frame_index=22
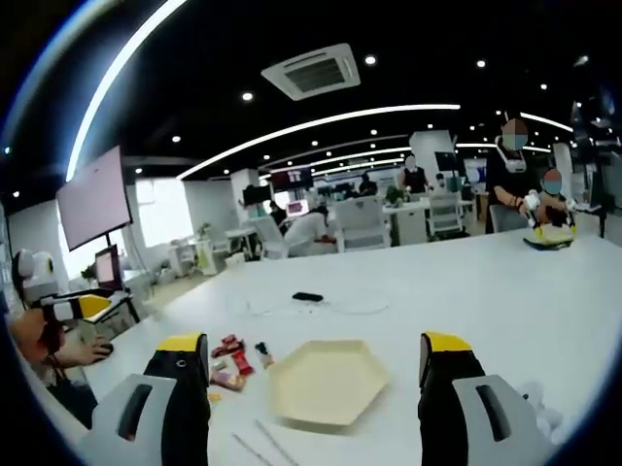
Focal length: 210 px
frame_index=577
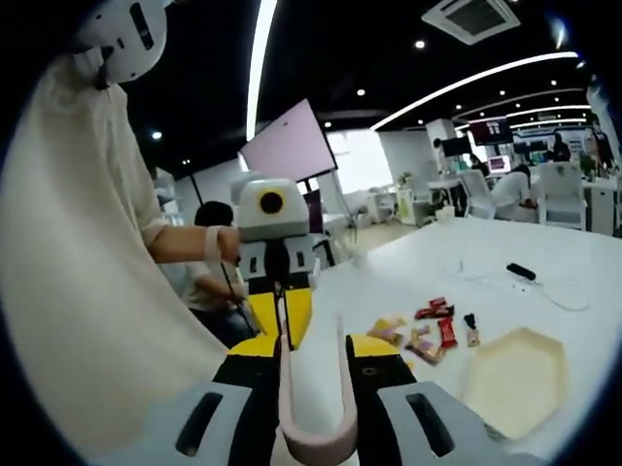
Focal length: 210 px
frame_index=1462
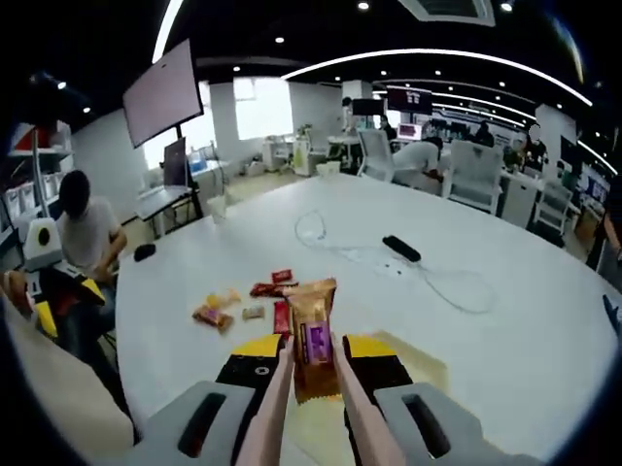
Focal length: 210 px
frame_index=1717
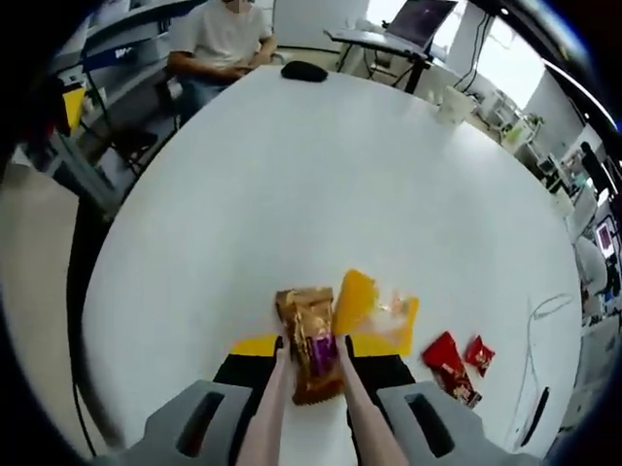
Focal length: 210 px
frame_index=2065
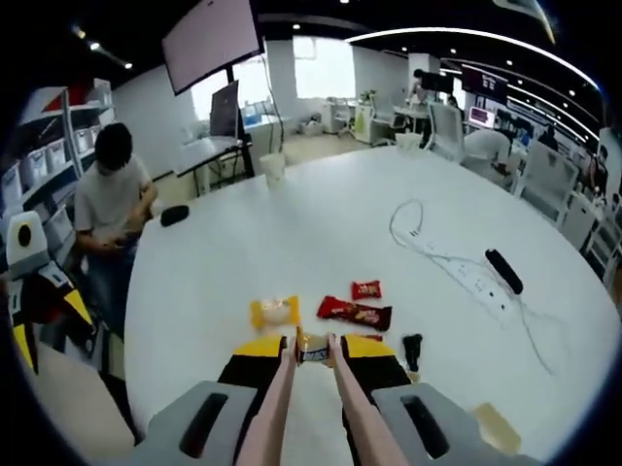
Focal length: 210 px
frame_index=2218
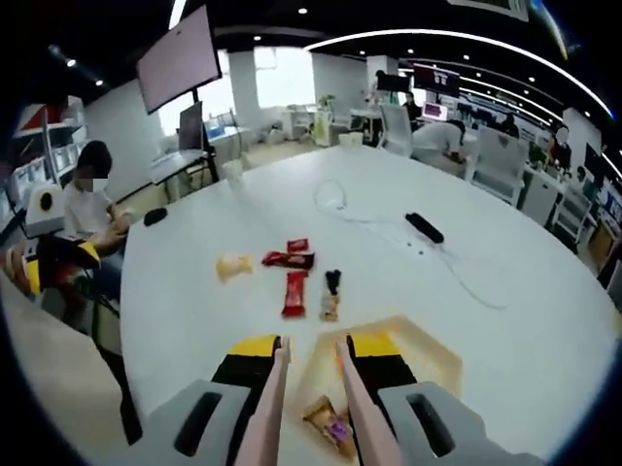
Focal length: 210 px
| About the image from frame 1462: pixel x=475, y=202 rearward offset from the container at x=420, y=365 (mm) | 1074 |
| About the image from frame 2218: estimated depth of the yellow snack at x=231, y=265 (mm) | 358 |
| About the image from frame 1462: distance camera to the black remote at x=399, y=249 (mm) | 461 |
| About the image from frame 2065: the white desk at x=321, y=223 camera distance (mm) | 423 |
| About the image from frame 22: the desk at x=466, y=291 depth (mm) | 466 |
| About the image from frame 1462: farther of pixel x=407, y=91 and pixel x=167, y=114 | pixel x=407, y=91 |
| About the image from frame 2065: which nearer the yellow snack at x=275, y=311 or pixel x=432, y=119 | yellow snack at x=275, y=311 |
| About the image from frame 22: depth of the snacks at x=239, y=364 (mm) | 369 |
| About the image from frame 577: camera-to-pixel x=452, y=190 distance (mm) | 3184 |
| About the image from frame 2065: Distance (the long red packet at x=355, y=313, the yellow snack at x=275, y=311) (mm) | 104 |
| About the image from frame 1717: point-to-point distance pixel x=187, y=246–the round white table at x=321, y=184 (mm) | 140 |
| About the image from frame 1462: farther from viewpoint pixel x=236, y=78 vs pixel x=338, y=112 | pixel x=338, y=112 |
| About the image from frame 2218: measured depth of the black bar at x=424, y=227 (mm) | 421 |
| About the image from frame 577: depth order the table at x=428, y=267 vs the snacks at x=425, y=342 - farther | table |
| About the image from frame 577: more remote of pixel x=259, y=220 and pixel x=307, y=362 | pixel x=307, y=362 |
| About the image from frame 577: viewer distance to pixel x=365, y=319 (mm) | 481 |
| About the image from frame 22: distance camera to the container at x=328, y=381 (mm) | 310 |
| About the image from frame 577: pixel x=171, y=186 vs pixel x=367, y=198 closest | pixel x=171, y=186 |
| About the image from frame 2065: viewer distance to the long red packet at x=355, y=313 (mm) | 251 |
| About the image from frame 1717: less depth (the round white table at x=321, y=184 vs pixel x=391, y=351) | pixel x=391, y=351 |
